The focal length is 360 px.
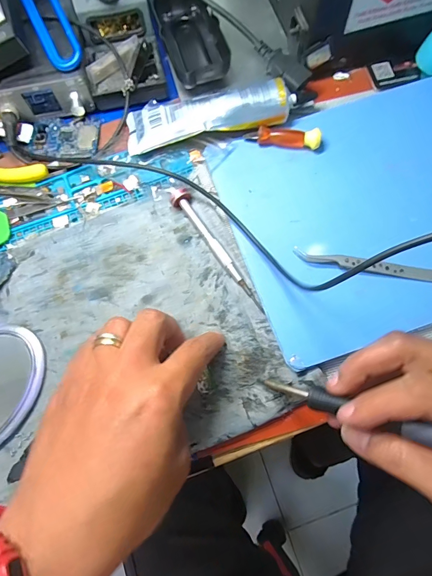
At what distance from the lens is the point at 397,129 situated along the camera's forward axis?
1.123ft

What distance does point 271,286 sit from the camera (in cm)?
27.9

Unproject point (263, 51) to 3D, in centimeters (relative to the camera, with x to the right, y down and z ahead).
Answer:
(4.4, -21.6, 32.4)

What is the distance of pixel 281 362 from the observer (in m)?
0.261

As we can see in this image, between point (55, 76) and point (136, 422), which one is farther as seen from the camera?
point (55, 76)

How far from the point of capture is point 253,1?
0.377 m

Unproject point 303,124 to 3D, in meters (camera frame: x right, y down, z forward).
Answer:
(0.080, -0.150, 0.325)

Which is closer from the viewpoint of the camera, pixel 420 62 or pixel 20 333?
pixel 20 333

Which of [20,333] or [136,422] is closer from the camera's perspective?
[136,422]

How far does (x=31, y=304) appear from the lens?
0.948 feet

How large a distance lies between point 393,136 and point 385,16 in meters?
0.098

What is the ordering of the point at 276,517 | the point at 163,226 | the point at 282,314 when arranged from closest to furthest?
the point at 282,314
the point at 163,226
the point at 276,517

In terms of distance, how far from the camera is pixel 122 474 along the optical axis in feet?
0.561

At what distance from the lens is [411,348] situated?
204 millimetres

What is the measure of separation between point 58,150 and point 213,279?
19.3 cm

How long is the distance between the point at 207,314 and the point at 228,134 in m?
0.162

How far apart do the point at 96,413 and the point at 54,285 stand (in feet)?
0.476

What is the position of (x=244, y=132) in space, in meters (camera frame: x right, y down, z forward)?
(0.025, -0.138, 0.315)

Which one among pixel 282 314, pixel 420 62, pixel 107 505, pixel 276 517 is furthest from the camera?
pixel 276 517

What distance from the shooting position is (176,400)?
0.637ft

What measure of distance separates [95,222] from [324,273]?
195mm

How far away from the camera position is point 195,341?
0.232 metres

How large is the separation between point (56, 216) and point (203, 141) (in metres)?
0.144
